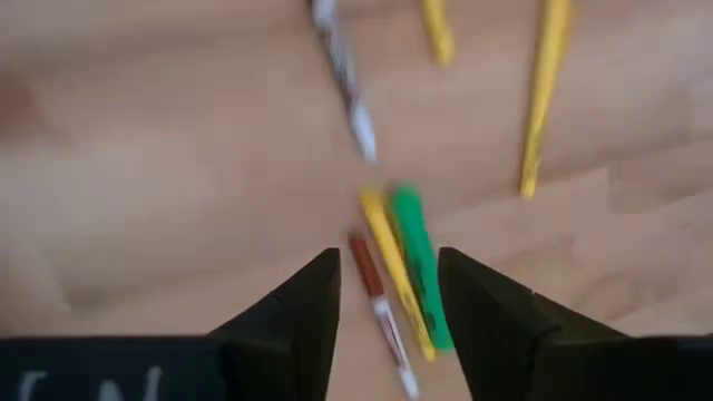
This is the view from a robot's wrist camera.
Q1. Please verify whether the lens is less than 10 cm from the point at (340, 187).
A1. no

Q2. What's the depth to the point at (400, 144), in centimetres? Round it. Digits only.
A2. 23

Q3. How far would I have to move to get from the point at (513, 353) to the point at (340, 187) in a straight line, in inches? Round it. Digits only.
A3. 7

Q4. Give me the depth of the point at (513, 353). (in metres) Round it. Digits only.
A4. 0.07

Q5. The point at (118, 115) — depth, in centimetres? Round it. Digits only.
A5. 19

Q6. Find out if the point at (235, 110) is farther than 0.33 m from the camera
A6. no

